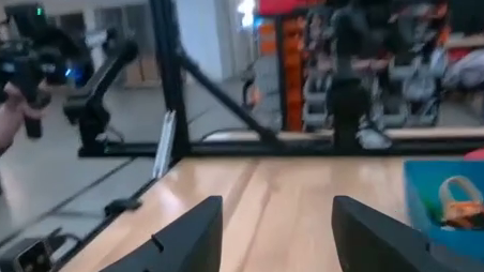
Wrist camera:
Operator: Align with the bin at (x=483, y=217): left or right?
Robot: Right.
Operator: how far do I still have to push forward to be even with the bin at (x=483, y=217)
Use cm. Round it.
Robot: Roughly 23cm.
